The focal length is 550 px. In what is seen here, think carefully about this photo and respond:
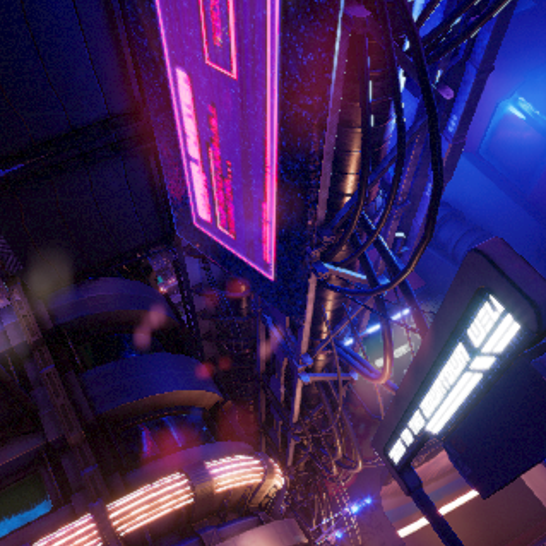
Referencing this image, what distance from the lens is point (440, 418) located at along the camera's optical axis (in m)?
6.78

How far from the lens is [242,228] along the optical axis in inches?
469

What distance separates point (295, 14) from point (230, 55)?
161 cm

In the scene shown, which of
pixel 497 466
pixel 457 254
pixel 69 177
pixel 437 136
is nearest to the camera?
pixel 497 466

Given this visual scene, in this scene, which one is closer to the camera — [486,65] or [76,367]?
[486,65]

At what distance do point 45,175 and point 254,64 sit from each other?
605 centimetres

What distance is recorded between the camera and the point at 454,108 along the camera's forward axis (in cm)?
992

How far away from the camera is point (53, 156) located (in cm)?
1192

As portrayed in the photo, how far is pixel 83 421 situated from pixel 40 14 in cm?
861

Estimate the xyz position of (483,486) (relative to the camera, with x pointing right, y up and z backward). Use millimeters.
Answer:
(2428, -2529, -6418)

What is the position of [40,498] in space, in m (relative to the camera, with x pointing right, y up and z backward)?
(-5.68, -5.51, -12.29)

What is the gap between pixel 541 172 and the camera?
4041 cm

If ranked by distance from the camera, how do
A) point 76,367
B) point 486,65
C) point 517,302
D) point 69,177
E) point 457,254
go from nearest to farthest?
point 517,302 → point 486,65 → point 69,177 → point 76,367 → point 457,254

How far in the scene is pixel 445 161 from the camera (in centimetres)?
1053

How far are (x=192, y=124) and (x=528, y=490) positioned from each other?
79084mm

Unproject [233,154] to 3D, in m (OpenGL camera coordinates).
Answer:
(-0.78, 2.11, -10.38)

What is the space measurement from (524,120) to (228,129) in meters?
35.8

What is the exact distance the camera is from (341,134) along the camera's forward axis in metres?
9.36

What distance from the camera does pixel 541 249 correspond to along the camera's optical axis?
4003cm

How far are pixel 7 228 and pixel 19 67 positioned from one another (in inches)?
150

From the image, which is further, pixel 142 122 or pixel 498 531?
pixel 498 531

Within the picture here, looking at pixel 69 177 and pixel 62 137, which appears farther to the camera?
pixel 69 177

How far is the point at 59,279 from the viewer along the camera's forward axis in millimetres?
14526
